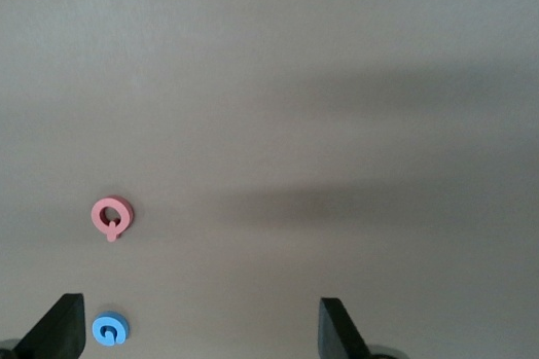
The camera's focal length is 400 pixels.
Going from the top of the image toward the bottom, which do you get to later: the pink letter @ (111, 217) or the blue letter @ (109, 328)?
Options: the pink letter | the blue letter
the blue letter
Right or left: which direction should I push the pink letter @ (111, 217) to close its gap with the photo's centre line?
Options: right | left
right
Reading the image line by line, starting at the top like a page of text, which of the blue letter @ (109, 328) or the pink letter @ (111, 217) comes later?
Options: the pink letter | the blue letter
the blue letter
